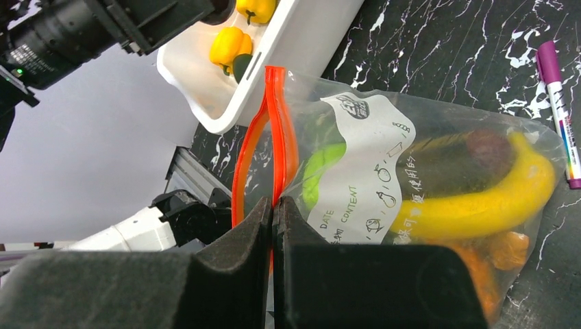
The banana located at (479, 202) and the thin purple pen located at (558, 116): which one is nearer to the camera? banana
Which object, the orange-red zipper located at (275, 116) or the point at (482, 205), has more distance to the camera? point at (482, 205)
Let me know the depth of the point at (478, 234). In meters, please. Digits only. 0.23
